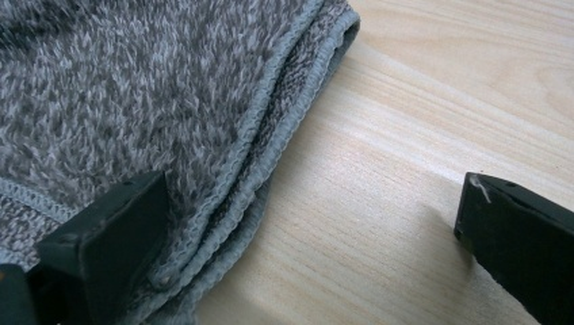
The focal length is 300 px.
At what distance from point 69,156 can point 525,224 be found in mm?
121

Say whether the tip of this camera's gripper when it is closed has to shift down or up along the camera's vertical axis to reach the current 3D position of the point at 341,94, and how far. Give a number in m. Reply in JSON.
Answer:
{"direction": "up", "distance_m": 0.035}

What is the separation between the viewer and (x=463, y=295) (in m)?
0.087

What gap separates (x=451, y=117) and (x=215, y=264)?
103mm

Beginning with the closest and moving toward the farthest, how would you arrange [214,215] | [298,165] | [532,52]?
[214,215], [298,165], [532,52]

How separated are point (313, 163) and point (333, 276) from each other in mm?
40

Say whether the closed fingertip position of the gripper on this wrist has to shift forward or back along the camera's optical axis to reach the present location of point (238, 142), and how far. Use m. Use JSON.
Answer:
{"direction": "back", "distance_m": 0.030}

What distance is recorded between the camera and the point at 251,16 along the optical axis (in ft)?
0.311

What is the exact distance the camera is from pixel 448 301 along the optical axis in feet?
0.285

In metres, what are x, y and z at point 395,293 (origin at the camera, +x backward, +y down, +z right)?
(-0.088, 0.039, 0.033)

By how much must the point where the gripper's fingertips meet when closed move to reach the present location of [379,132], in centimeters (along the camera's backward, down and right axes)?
(-0.2, -1.8, 2.7)

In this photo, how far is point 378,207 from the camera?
101 millimetres

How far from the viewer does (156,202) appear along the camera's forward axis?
0.074 meters

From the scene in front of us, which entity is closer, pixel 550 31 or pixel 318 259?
pixel 318 259

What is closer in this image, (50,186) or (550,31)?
(50,186)

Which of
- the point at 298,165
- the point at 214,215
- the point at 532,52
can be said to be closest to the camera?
the point at 214,215

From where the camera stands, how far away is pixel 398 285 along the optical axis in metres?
0.089

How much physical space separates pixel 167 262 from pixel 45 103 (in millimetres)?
70

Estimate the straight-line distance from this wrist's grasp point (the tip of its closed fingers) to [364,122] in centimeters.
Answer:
3.2

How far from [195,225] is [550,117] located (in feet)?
0.455

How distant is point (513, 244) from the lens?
2.61 inches

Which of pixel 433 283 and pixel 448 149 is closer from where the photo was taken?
pixel 433 283

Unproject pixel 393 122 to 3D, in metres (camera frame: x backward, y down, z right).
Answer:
(-0.116, -0.016, 0.042)

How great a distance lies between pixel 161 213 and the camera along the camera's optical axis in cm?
7.7

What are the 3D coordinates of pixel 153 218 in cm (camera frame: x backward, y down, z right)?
(-7.3, 1.4, -3.3)

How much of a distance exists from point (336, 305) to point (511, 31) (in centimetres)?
14.8

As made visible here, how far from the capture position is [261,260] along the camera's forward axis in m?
0.093
